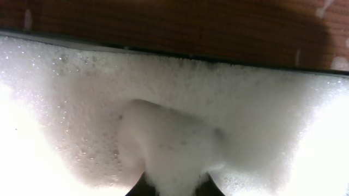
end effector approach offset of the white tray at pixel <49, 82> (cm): 0.8
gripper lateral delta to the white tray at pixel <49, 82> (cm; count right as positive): -5.9
